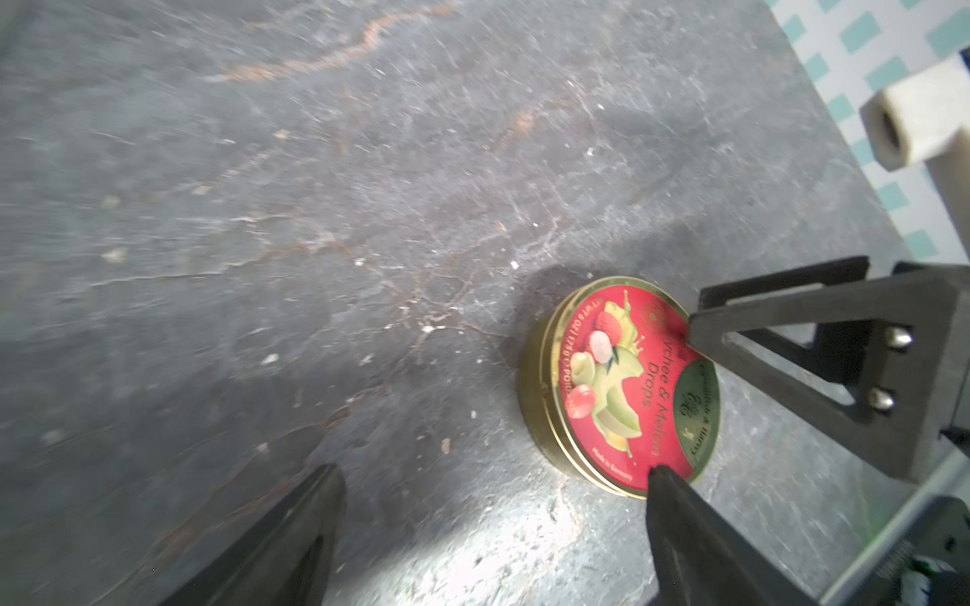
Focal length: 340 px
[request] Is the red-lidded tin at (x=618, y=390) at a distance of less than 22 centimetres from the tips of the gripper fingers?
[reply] yes
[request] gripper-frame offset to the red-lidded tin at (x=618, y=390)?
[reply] 6.1 centimetres right; 2.2 centimetres down; 6.1 centimetres forward
